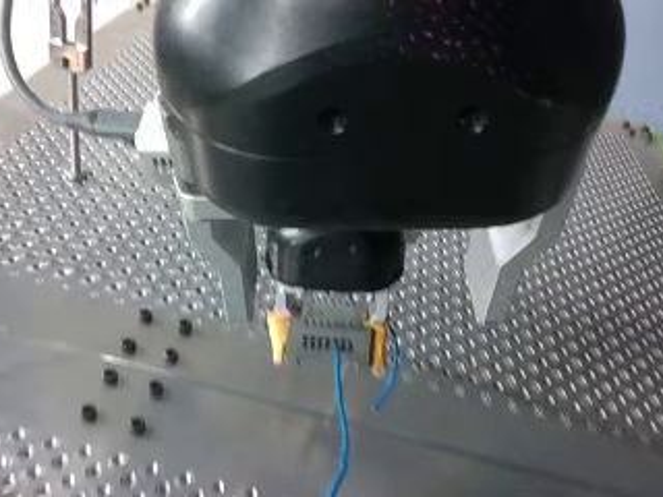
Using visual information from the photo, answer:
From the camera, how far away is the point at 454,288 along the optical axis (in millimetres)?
568

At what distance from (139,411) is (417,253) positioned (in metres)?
0.306

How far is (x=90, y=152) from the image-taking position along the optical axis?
0.616 meters

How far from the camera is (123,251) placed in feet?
1.667

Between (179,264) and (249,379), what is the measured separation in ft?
0.435

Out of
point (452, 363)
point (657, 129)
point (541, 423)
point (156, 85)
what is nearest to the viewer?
point (541, 423)

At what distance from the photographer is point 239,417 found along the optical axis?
0.403 metres

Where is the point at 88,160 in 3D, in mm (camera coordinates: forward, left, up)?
(605, 235, 85)

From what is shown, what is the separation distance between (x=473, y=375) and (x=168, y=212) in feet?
0.979

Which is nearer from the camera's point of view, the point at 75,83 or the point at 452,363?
the point at 452,363

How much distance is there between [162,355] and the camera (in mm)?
431

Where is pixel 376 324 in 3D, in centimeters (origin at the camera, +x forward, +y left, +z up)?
(33.3, -2.4, -4.0)

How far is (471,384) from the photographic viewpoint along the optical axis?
47.6 cm

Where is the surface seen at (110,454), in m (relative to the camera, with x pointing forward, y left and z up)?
(0.361, 0.128, -0.120)

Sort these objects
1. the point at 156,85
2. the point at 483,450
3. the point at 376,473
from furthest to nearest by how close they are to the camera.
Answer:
the point at 156,85, the point at 483,450, the point at 376,473

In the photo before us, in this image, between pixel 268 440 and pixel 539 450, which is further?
pixel 539 450

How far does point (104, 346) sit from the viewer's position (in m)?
0.425

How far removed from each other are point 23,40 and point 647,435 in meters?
1.620

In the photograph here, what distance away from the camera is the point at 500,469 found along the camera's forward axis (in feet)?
1.366

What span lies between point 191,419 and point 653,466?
323 mm

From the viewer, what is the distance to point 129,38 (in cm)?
86.7

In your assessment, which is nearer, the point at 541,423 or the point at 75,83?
the point at 541,423

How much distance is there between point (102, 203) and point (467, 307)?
1.094 ft
